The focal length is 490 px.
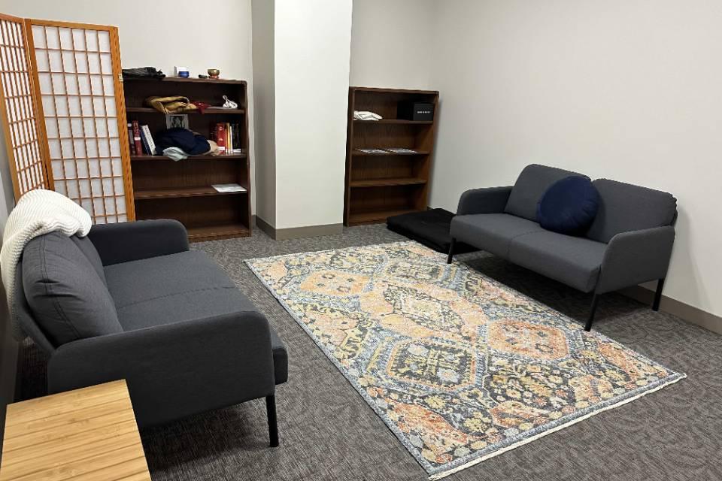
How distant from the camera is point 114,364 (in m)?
1.46

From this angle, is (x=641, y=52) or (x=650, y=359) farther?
(x=641, y=52)

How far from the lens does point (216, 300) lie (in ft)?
6.55

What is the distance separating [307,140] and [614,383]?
2.83m

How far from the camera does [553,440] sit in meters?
1.94

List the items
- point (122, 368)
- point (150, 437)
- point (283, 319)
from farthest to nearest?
point (283, 319), point (150, 437), point (122, 368)

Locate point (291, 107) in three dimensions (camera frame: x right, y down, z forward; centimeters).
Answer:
(-56, -106, 391)

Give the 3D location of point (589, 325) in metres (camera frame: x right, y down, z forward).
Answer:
(1.33, 0.49, 2.84)

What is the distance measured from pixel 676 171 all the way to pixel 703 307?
0.85m

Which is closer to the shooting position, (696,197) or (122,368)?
(122,368)

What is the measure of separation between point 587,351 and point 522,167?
1.92 m

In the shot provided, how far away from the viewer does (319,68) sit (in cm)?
394

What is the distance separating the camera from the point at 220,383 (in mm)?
1646

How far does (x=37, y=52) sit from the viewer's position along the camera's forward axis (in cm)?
294

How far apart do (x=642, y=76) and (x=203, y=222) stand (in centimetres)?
357

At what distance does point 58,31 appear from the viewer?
2977 millimetres

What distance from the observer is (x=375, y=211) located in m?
5.14

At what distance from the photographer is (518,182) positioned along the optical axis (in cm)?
385

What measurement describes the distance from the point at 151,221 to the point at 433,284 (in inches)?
73.0

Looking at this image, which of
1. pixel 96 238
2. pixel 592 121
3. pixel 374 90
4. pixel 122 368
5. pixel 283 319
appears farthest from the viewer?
pixel 374 90

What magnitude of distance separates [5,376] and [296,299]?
153 centimetres

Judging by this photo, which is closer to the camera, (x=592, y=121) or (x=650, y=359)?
(x=650, y=359)

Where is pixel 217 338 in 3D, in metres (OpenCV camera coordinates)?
(-0.47, 0.32, 1.60)
